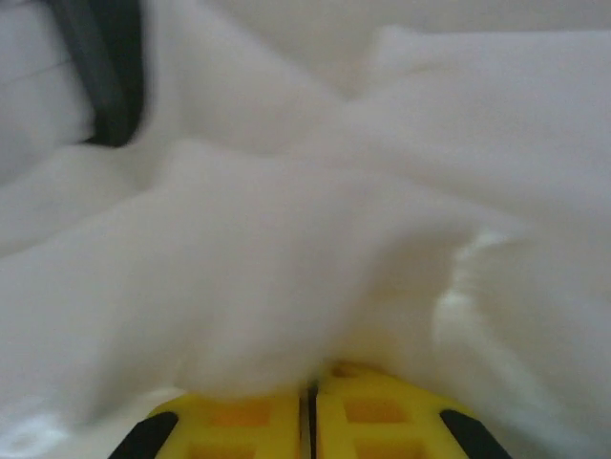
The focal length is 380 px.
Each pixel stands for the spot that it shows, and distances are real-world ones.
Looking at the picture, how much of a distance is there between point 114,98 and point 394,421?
0.402ft

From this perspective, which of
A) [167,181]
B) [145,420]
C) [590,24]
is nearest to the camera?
[145,420]

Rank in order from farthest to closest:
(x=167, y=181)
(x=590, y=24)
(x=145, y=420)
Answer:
(x=167, y=181)
(x=590, y=24)
(x=145, y=420)

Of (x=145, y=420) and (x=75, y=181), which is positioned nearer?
(x=145, y=420)

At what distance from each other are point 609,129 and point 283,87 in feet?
0.268

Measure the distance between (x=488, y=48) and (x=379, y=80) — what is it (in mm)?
27

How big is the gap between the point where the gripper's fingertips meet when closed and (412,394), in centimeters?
3.1

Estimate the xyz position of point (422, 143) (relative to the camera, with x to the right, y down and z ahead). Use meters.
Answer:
(0.030, -0.022, 0.094)

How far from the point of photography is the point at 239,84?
110 millimetres

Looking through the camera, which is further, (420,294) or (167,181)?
(167,181)

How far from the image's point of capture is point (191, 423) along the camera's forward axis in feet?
0.201

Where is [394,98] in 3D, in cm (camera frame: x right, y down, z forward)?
(2.5, -3.5, 9.8)

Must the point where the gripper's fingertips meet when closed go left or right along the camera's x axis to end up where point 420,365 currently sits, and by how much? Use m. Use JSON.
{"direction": "right", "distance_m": 0.024}

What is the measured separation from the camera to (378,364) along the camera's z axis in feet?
0.270

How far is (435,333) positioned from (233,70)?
90 mm

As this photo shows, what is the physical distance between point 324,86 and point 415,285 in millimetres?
59

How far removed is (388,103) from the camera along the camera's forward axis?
9.8 cm

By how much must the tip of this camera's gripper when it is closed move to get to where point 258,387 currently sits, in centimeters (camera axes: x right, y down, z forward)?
(-1.0, -0.5, -2.0)

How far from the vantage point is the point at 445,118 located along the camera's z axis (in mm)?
95

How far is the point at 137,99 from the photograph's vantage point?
120 mm

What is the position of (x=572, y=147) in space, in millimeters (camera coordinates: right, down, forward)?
(65, -20, 89)

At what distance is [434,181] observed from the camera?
0.091 m

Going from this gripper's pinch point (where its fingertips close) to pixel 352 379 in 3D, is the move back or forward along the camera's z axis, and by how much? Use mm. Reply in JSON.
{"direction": "back", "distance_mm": 18}

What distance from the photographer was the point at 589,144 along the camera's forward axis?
0.290 ft

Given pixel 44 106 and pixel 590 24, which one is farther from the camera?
pixel 44 106

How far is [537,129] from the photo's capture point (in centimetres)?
9.1
